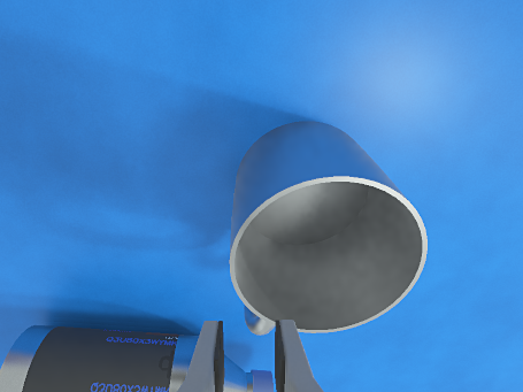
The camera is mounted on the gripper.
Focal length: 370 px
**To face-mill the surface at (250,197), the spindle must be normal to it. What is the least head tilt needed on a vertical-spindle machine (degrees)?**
89

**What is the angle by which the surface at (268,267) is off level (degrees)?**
88

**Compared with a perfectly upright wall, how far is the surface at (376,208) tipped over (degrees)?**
2

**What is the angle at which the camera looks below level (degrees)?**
61

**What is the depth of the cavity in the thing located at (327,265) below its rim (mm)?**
63

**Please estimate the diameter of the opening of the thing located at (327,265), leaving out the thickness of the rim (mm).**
75

